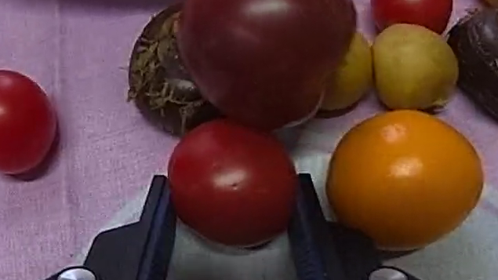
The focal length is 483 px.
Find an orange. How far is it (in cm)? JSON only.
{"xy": [404, 180], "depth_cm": 9.9}
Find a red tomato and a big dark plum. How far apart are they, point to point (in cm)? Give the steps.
Red tomato: at (231, 182), depth ≈ 10.5 cm
Big dark plum: at (266, 37), depth ≈ 9.8 cm
Offset in the image plane ≈ 3.2 cm
Depth offset = 10.5 - 9.8 = 0.7 cm
Distance = sqrt(offset in the image plane^2 + depth offset^2) = sqrt(3.2^2 + 0.7^2) = 3.3 cm
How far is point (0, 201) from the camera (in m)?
0.132
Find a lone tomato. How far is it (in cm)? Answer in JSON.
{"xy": [6, 121], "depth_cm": 12.4}
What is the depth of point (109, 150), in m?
0.142
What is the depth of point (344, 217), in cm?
10.6
